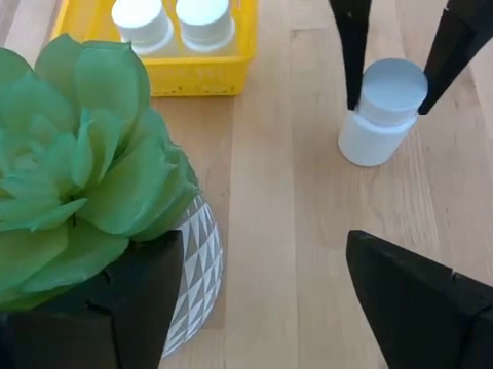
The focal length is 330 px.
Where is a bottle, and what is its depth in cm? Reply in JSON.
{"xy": [380, 122], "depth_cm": 19.3}
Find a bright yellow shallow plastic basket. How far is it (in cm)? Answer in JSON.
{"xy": [182, 76], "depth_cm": 24.5}
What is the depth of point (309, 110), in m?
0.26
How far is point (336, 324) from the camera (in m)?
0.21
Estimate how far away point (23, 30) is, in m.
0.33
